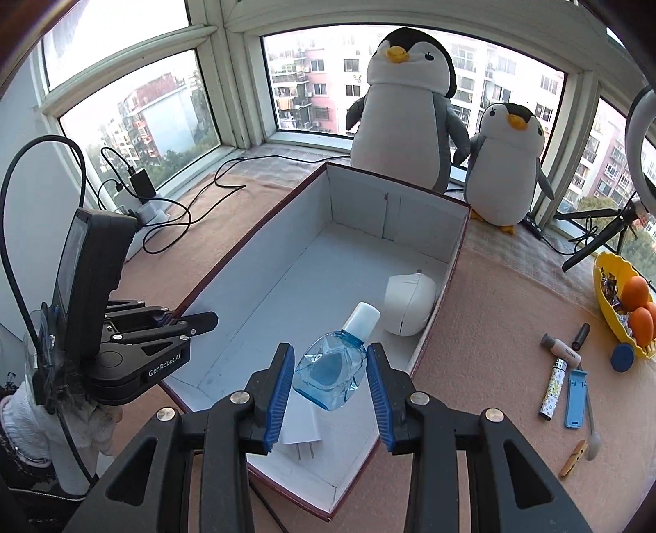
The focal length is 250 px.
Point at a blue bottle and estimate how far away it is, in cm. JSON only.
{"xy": [331, 369], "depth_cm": 11.6}
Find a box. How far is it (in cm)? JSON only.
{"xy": [324, 252], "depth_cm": 34.3}
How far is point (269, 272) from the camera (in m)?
0.291
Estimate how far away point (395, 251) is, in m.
0.337
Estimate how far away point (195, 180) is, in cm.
50.8
